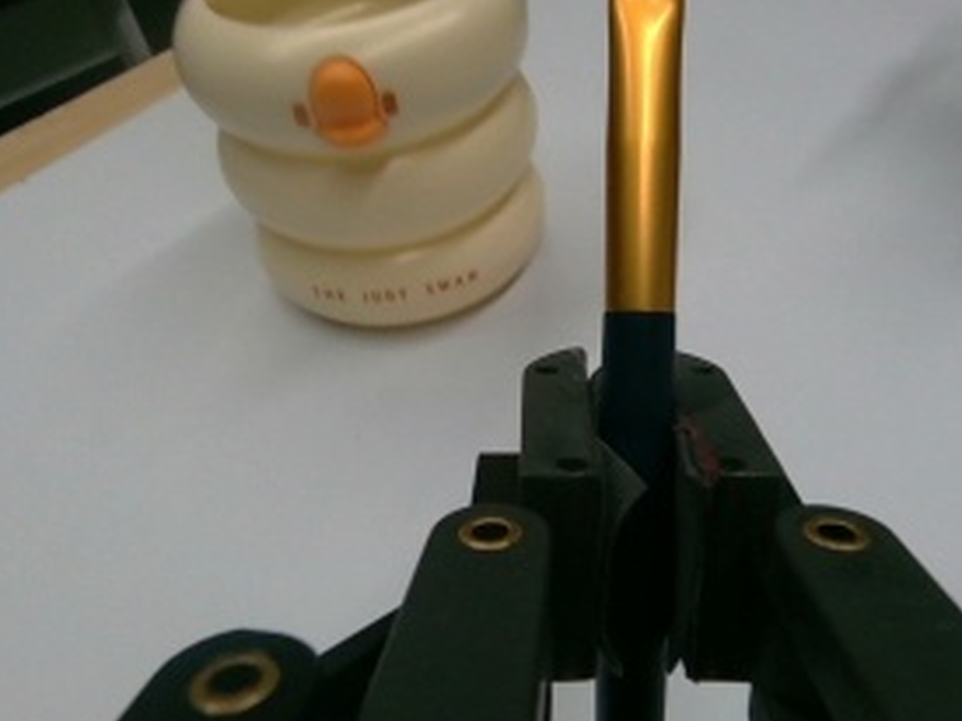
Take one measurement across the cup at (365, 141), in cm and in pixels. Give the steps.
Actual size ≈ 9.2 cm
Edges: (218, 141), (529, 141)
Size in pixels = 529 - 218 = 311 px
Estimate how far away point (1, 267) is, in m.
0.301
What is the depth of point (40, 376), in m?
0.256
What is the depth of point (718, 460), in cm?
7.7
